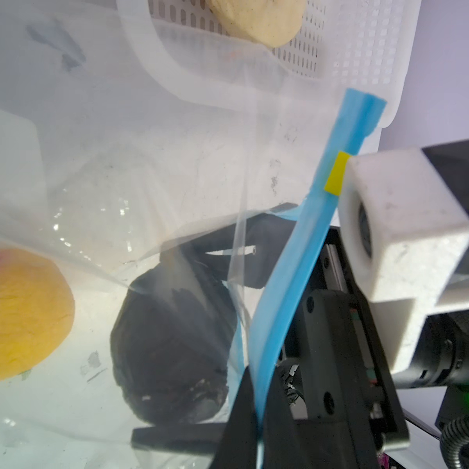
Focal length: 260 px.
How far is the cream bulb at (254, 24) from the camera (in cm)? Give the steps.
Real size ≈ 7.1 cm
Opposite edges: (221, 24), (301, 24)
Size in the image = 301 - 221 = 80 px
Distance from the camera = focal length × real size / size in the image = 260 × 7.1 / 80 = 23.1 cm
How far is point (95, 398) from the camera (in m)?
0.258
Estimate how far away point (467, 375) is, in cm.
14.7
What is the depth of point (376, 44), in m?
0.336
